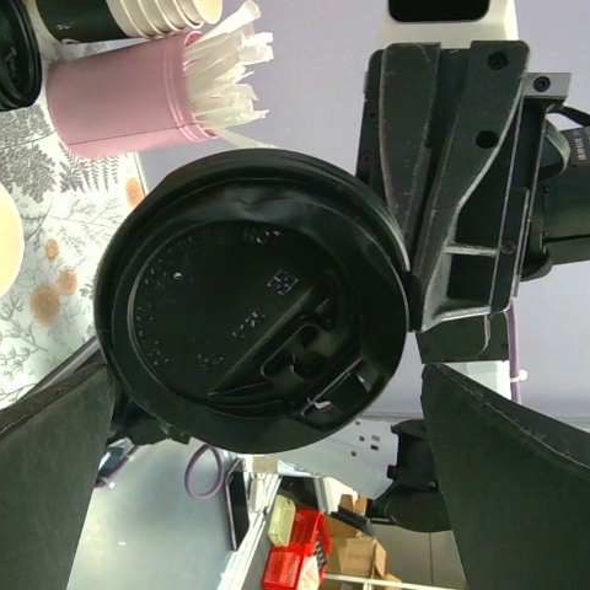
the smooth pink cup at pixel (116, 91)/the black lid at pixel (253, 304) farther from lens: smooth pink cup
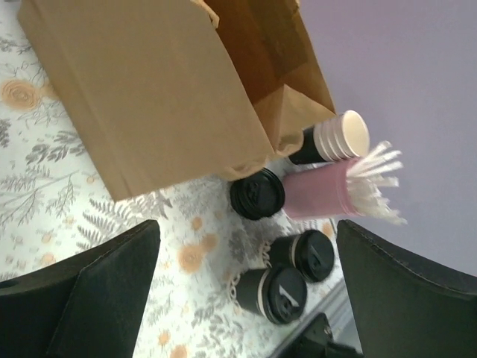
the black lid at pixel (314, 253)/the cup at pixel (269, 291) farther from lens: black lid
